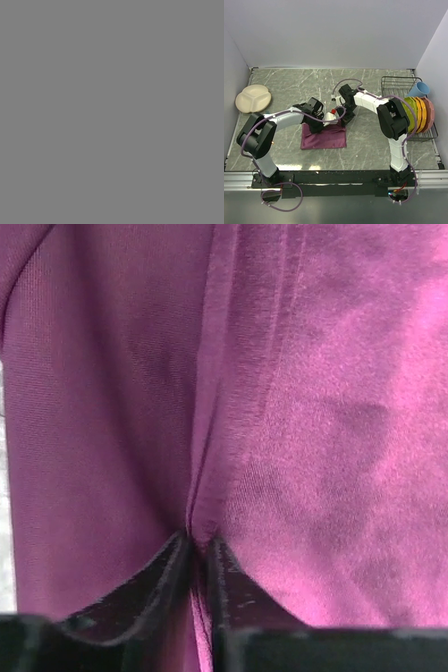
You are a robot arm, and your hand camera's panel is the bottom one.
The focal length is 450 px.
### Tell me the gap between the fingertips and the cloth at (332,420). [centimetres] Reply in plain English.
My estimate: 5.9 cm.

